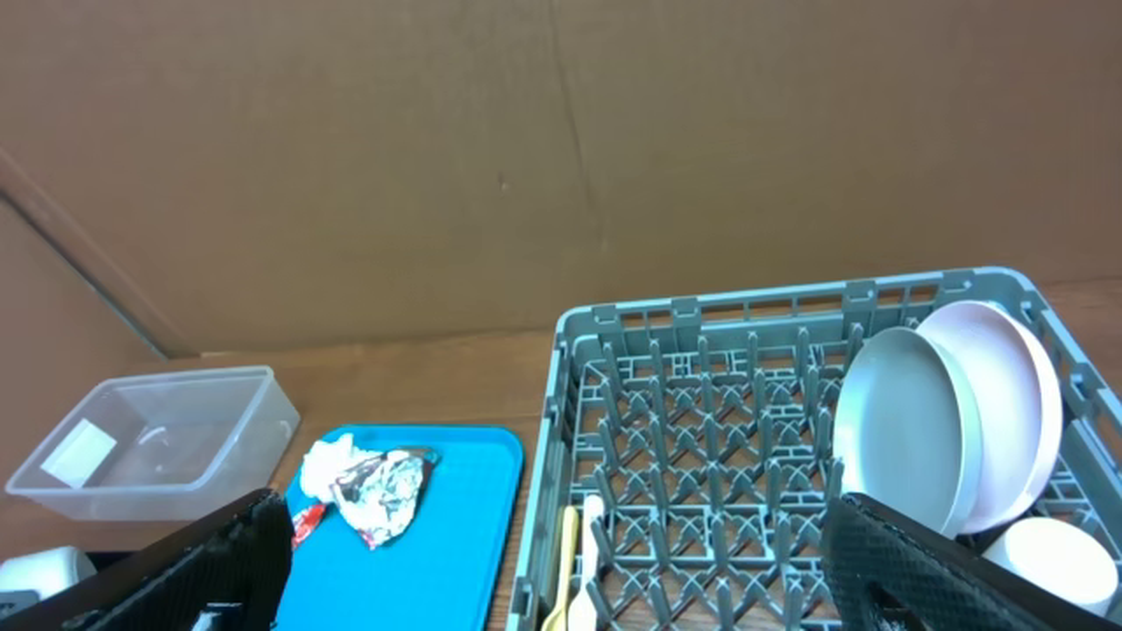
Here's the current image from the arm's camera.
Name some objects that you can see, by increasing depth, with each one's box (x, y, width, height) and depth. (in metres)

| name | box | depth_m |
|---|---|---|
| white cup | [984, 517, 134, 98] | 0.368 |
| pale pink plate | [917, 301, 145, 232] | 0.414 |
| wooden spoon | [542, 507, 38, 124] | 0.548 |
| blue tray | [277, 424, 247, 207] | 0.593 |
| gray dish rack | [507, 268, 615, 363] | 0.633 |
| crumpled foil wrapper | [293, 435, 145, 115] | 0.649 |
| crumpled white tissue | [300, 433, 80, 72] | 0.689 |
| clear plastic container | [5, 366, 295, 155] | 0.845 |

